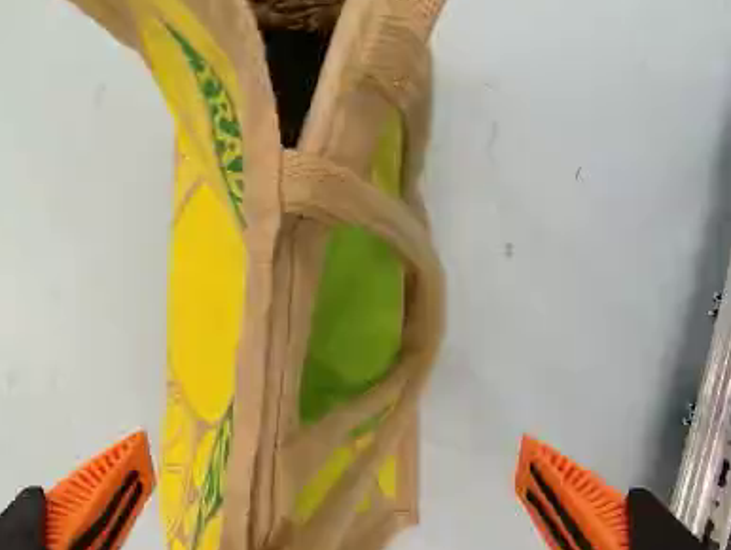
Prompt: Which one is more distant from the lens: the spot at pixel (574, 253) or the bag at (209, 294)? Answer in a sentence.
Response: Given the spot at pixel (574, 253) and the bag at (209, 294), the farther one from the lens is the spot at pixel (574, 253).

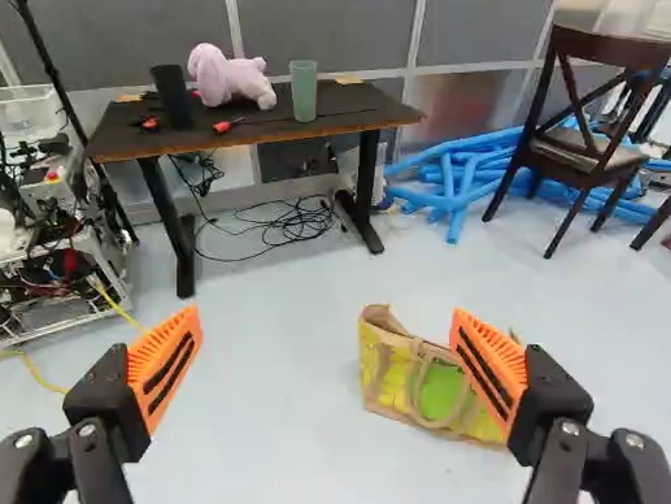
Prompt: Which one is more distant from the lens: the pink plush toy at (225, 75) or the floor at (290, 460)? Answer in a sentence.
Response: Given the pink plush toy at (225, 75) and the floor at (290, 460), the farther one from the lens is the pink plush toy.

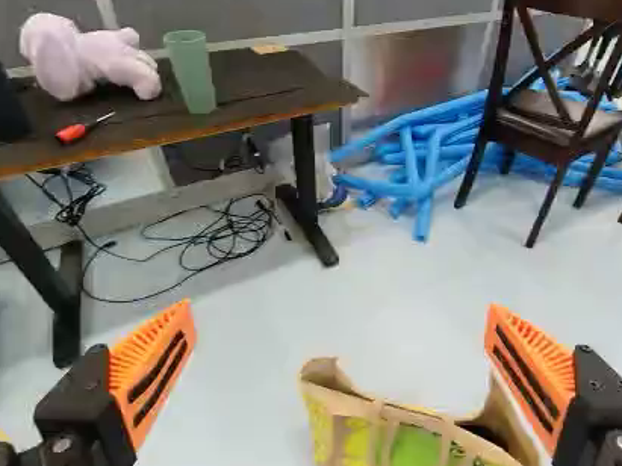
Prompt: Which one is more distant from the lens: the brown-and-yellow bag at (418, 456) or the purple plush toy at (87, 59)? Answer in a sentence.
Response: Given the brown-and-yellow bag at (418, 456) and the purple plush toy at (87, 59), the farther one from the lens is the purple plush toy.

